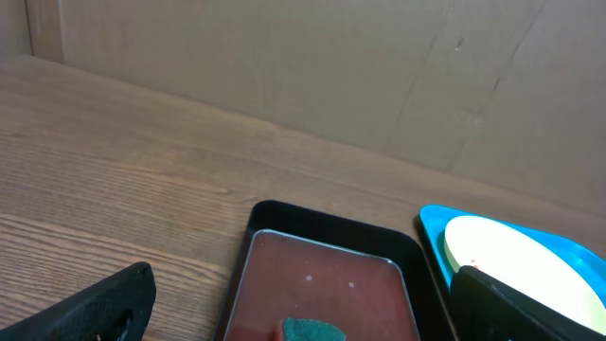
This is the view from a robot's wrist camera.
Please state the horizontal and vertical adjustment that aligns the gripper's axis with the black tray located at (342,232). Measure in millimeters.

43 mm to the right / 141 mm down

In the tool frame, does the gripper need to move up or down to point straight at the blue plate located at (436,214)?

down

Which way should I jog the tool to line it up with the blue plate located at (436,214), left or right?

right

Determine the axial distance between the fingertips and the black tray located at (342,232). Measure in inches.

8.2 in

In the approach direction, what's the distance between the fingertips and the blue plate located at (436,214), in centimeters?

32.2 cm

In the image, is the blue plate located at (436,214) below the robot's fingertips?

no

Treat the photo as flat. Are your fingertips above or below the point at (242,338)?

above

